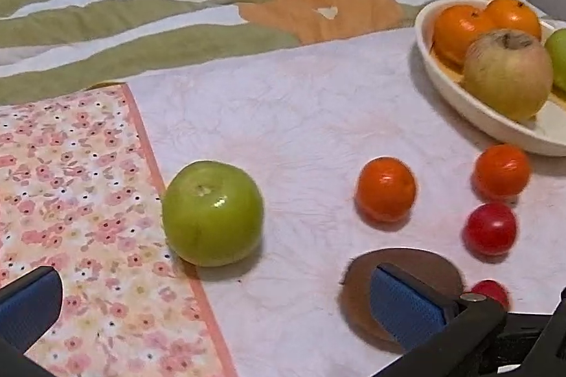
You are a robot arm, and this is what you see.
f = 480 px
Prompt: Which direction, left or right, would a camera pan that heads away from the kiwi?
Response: Left.

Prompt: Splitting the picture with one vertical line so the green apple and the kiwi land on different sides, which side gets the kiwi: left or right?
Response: Right.

